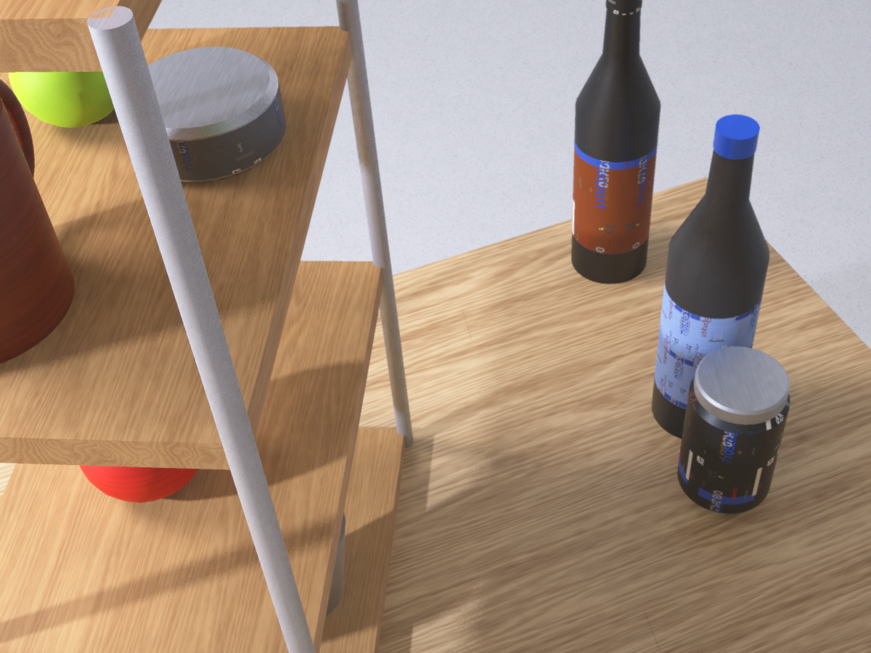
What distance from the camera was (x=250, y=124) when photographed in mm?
574

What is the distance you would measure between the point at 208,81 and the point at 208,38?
0.113 metres

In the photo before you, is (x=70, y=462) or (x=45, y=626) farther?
(x=45, y=626)

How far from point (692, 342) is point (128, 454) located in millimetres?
528

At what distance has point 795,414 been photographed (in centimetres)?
97.7

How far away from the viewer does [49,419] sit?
0.479 metres

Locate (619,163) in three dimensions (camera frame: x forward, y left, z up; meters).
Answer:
(1.003, -0.165, 0.146)

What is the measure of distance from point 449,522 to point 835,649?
0.310m

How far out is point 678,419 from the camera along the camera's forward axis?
95.2 centimetres

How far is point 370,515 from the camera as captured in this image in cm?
91.0

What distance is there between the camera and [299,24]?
9.369ft

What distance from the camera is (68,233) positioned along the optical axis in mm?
567

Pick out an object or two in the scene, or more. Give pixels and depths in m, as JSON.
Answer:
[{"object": "can", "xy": [218, 111], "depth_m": 0.574}]

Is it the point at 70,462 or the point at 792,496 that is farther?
the point at 792,496

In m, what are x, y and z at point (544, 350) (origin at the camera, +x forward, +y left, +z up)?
(1.051, -0.102, -0.023)

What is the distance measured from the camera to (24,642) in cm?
62.6

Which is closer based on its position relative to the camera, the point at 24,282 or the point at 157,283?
the point at 24,282

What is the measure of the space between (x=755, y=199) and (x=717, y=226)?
151.3cm
